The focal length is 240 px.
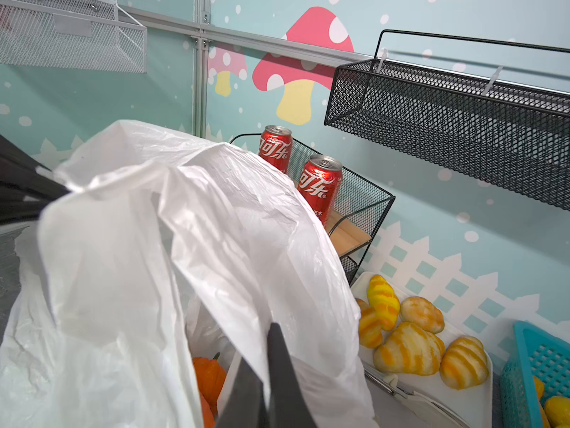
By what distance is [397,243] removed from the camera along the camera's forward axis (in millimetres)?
570

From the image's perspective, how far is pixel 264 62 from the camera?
617 mm

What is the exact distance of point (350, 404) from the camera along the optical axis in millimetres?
114

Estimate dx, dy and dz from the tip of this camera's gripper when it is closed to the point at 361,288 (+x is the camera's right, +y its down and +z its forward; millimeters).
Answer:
(180, 112, 474)

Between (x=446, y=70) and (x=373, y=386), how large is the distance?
0.510 m

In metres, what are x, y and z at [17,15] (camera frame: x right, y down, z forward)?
(-0.402, -0.279, 0.316)

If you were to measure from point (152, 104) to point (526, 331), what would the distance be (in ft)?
3.206

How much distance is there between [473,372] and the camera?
0.446 metres

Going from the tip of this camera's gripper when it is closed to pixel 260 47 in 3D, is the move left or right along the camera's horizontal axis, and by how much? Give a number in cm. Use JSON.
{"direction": "left", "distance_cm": 5.2}

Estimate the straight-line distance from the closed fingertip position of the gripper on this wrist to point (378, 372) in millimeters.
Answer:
423

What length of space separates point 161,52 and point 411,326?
861 millimetres

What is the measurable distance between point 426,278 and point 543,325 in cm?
17.7

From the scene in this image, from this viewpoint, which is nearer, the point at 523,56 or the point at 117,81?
the point at 523,56

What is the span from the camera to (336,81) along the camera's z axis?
355 millimetres

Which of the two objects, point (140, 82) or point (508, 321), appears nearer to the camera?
point (508, 321)

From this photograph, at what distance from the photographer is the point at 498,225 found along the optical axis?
457mm

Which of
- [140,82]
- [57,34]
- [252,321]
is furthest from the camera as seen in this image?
[140,82]

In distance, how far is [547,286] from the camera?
0.447 m

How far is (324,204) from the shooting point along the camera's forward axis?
1.262 ft

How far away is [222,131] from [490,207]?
2.336 ft

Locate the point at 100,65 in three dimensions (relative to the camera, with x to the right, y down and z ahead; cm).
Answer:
(-35.8, -26.9, 42.5)

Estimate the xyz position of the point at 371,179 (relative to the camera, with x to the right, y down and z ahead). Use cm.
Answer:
(19.4, -7.4, 56.0)

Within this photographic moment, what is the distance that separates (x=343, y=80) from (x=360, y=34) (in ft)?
0.699

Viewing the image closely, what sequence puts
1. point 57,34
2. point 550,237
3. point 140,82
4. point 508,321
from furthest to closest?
point 140,82
point 508,321
point 550,237
point 57,34

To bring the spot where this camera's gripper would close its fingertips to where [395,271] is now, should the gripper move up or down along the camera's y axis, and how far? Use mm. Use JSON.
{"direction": "down", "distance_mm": 79}

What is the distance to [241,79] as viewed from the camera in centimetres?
67.8

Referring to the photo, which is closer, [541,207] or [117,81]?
[541,207]
